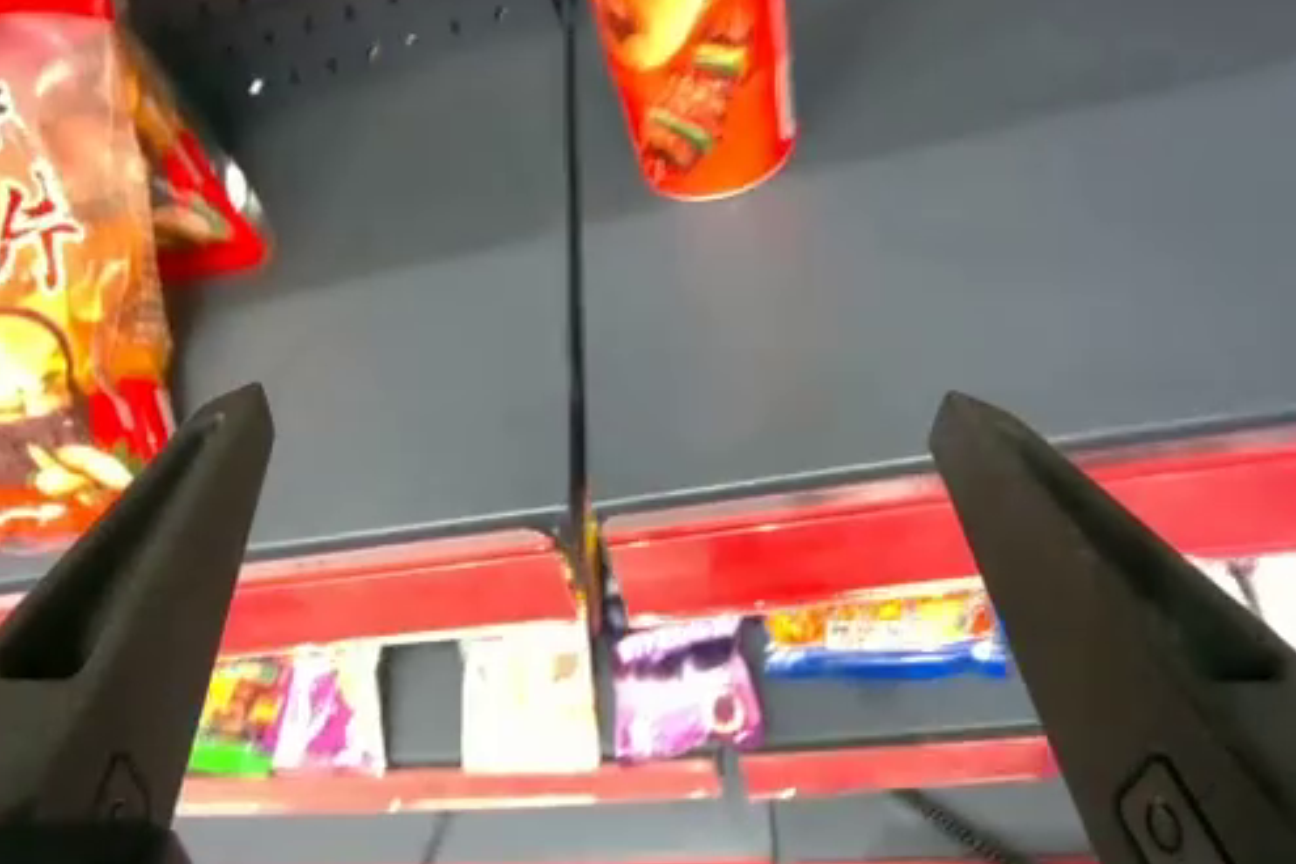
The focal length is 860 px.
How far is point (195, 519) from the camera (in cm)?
9.9
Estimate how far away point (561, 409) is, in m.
0.32
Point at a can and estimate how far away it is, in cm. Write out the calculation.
Position in the image: (692, 24)
Endpoints: (615, 88), (790, 73)
Apparent size = sqrt((790 - 615)^2 + (88 - 73)^2) = 176 px
Physical size ≈ 6.4 cm
Depth = focal length * physical size / apparent size = 860 * 6.4 / 176 = 31.3 cm
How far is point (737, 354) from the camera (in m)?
0.31
